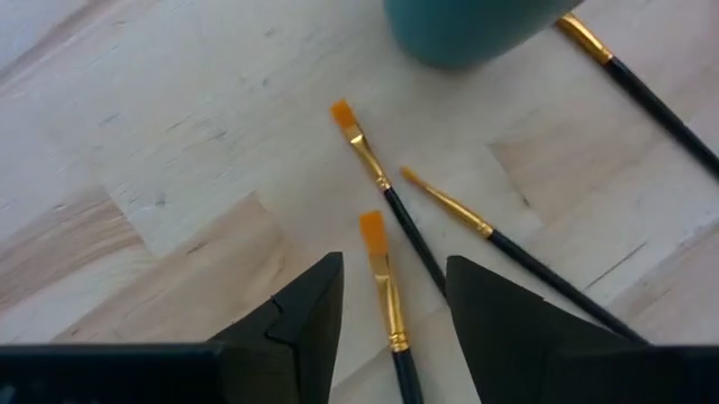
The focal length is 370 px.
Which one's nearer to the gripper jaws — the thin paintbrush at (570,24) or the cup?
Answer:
cup
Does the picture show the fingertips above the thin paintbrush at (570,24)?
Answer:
no
